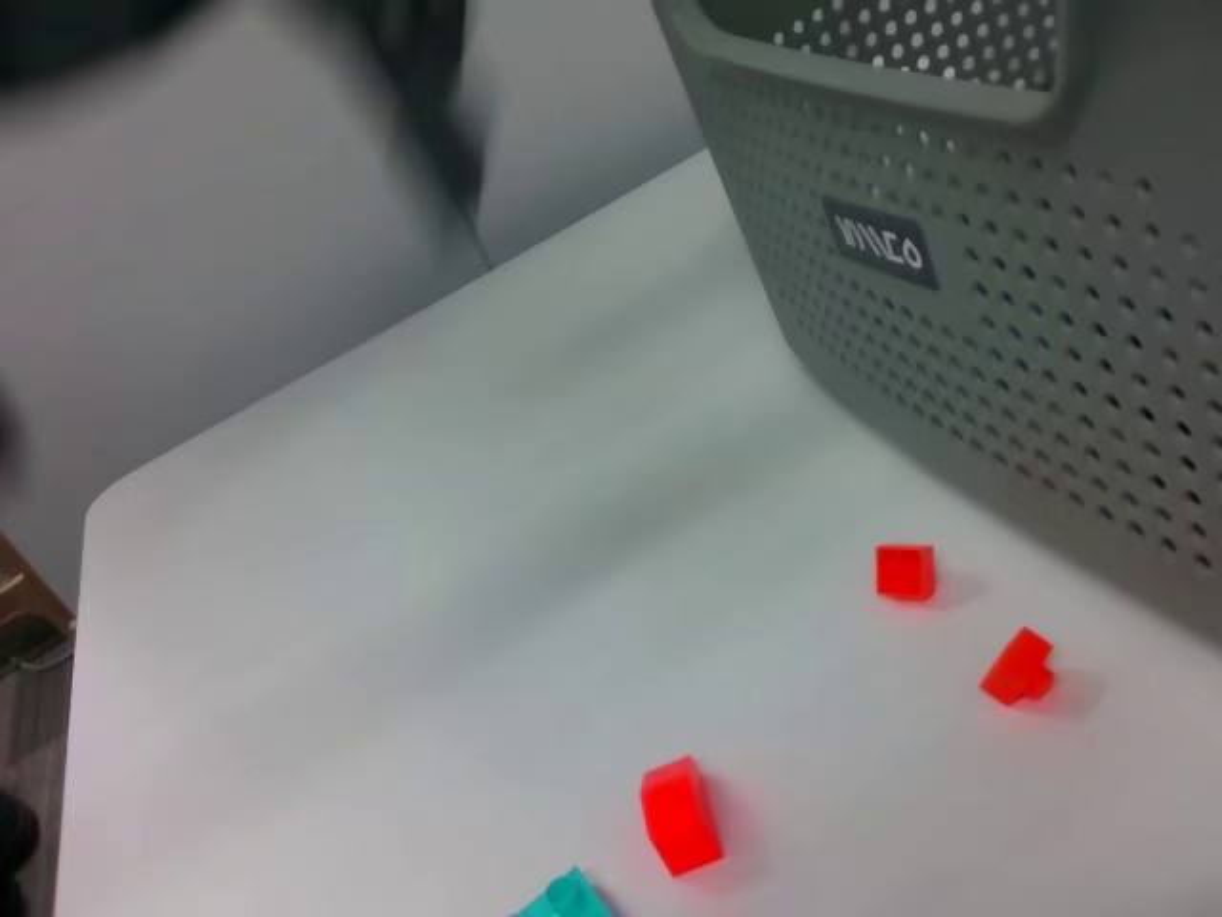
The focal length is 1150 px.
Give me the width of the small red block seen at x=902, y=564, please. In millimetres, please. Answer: ~18 millimetres
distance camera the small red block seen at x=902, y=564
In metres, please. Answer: ~0.368 metres
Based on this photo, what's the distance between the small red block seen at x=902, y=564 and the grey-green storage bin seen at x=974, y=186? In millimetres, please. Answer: ~134 millimetres
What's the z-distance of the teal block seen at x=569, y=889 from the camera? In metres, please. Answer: ~0.317 metres
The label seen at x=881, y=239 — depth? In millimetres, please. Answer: ~337 millimetres
